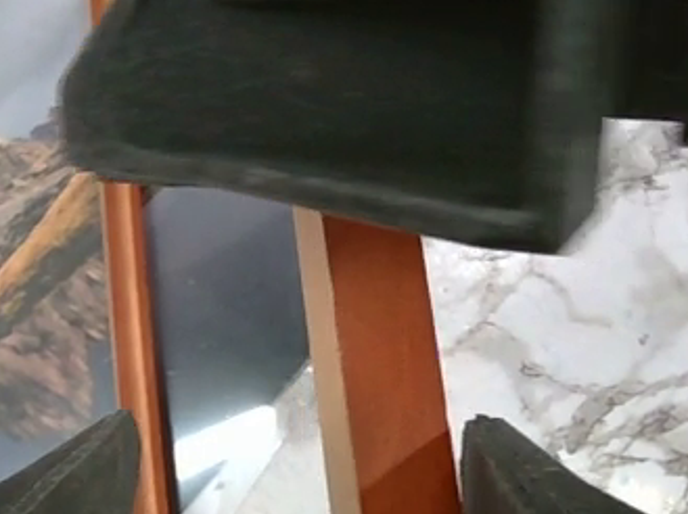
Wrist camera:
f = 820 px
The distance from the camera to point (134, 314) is 440 millimeters.
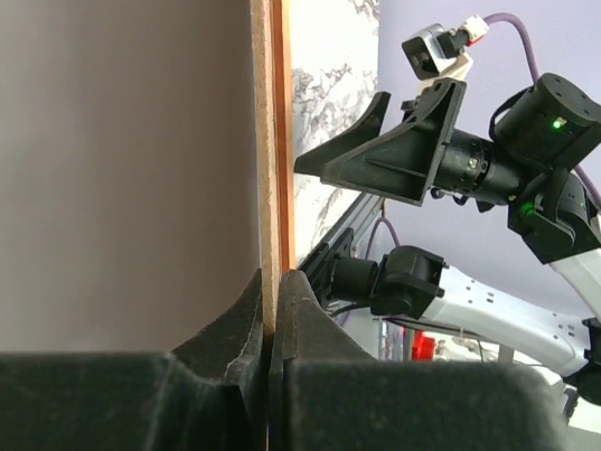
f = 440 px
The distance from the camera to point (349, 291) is 581 millimeters.
